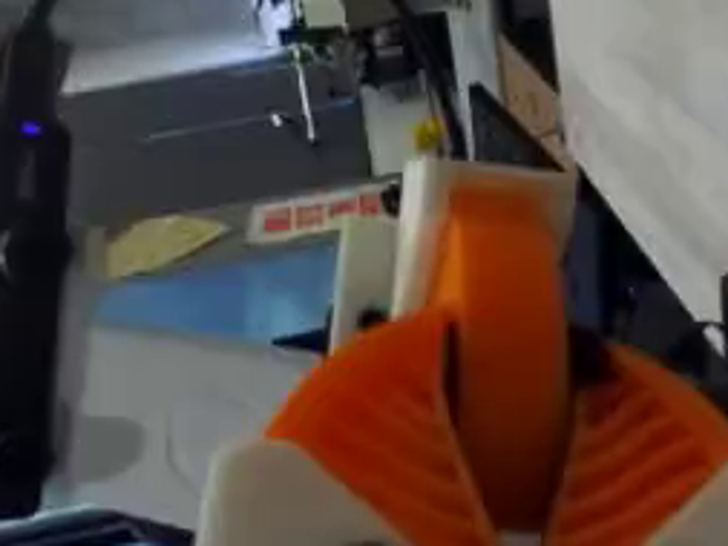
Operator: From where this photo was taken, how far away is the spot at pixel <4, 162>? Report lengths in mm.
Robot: Estimated at 349 millimeters.
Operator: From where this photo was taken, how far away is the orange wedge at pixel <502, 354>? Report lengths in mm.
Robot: Estimated at 181 millimeters.
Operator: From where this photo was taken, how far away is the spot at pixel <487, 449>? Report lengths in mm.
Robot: Estimated at 179 millimeters.
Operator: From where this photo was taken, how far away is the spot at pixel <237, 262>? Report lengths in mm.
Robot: Estimated at 3429 millimeters.
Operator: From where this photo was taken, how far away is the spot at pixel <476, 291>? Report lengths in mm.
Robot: Estimated at 186 millimeters.
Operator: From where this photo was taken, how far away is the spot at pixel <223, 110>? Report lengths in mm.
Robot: Estimated at 7191 millimeters.
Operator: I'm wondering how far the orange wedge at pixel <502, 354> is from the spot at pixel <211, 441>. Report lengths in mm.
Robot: approx 178 millimeters
